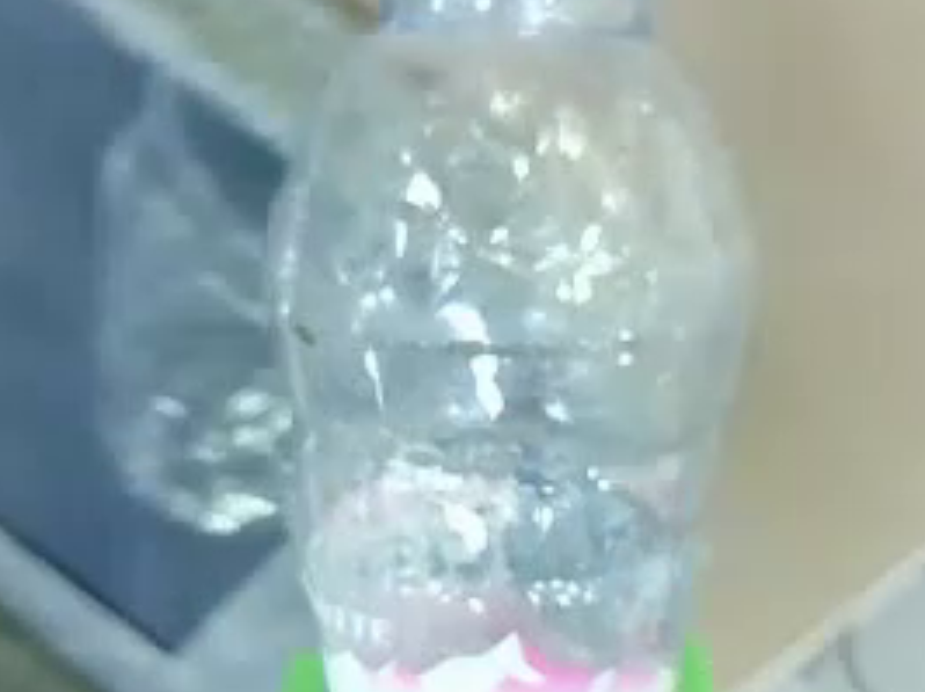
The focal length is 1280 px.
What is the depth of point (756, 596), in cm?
37.1
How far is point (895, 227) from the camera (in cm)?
31.7
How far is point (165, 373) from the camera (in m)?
0.343
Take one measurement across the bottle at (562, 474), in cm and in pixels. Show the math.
True span ≈ 3.8 cm
Opposite edges: (297, 474), (707, 474)
Apparent span = 707 - 297 = 410 px
